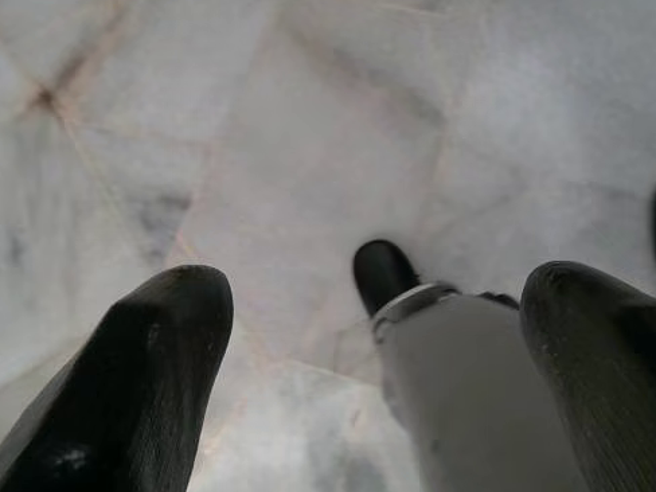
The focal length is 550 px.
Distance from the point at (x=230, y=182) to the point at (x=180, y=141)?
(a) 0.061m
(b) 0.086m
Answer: (b) 0.086m
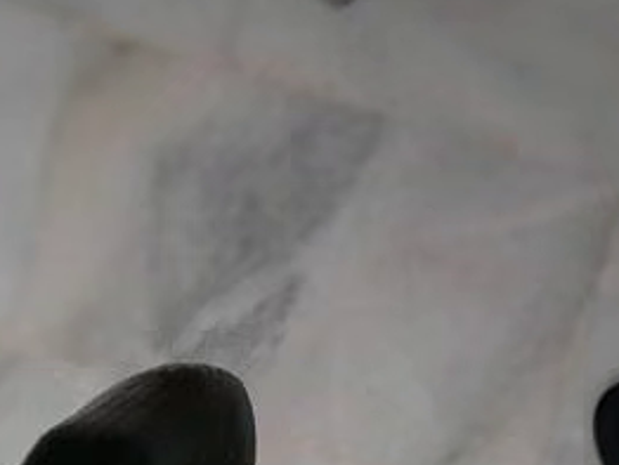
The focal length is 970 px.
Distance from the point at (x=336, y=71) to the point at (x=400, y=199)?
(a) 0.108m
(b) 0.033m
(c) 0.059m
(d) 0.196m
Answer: (a) 0.108m
